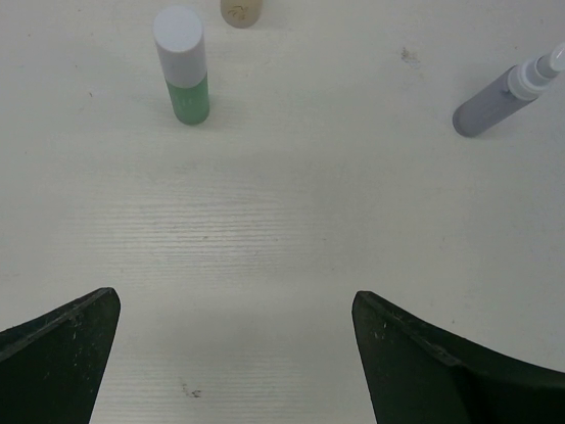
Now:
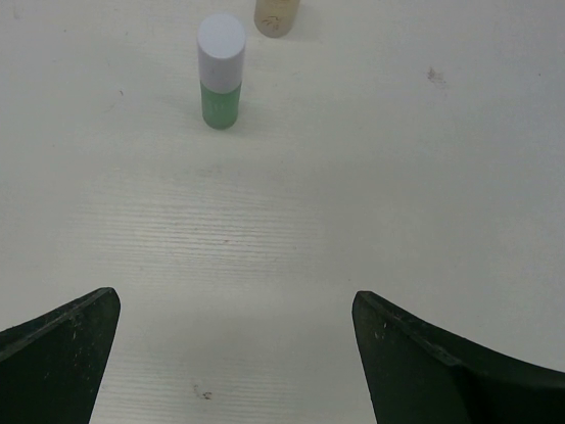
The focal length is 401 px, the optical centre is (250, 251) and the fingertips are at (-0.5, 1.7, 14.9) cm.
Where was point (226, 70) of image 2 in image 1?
[187, 65]
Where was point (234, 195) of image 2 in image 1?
[211, 191]
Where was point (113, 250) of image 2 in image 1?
[93, 254]
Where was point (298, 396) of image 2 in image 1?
[289, 390]
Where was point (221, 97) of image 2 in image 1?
[187, 92]
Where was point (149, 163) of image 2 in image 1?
[123, 164]
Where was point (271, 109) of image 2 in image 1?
[243, 101]
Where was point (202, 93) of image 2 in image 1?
[169, 89]
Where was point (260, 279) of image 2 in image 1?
[242, 273]
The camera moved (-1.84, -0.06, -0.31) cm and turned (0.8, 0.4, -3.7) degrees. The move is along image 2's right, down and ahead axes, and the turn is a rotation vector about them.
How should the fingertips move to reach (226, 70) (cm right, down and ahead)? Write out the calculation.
Match in image 1: (187, 65)
Lens distortion: small
Corrected for the turn = (187, 65) rotated by (-0.8, -0.4, 3.7) degrees = (196, 68)
Disparity in x = 196 - 226 = -30 px
Pixels from centre = 196 - 250 = -54 px
Depth = (focal length * move right - pixels from centre * move ahead) / disparity = (401 * (-1.84) - (-54) * (-0.31)) / (-30) = (-737.84 - 16.74) / (-30) = -754.58 / (-30) = 25.2 cm
Right of the camera: about -1.6 cm
Down from the camera: about -11.5 cm
From the fingertips = (right, down, depth) - fingertips = (-1.6, -11.5, 25.2) - (-0.5, 1.7, 14.9) = (-1.1, -13.2, 10.3) cm
If I closed now, would that point be between the fingertips? no
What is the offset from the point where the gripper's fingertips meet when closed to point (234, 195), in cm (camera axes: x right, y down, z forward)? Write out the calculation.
Match in image 1: (211, 191)
Lens distortion: small
Corrected for the turn = (211, 191) rotated by (-0.8, -0.4, 3.7) degrees = (212, 194)
Disparity in x = 212 - 234 = -22 px
Pixels from centre = 212 - 250 = -38 px
Depth = (focal length * move right - pixels from centre * move ahead) / disparity = (401 * (-1.84) - (-38) * (-0.31)) / (-22) = (-737.84 - 11.78) / (-22) = -749.62 / (-22) = 34.1 cm
Right of the camera = (x - centre x) * depth / focal length = (234 - 250) * 34.1 / 401 = -1.4 cm
Down from the camera = (y - centre y) * depth / focal length = (195 - 251) * 34.1 / 401 = -4.8 cm
From the fingertips = (right, down, depth) - fingertips = (-1.4, -4.8, 34.1) - (-0.5, 1.7, 14.9) = (-0.9, -6.5, 19.2) cm
If I closed now, would that point be between the fingertips? no
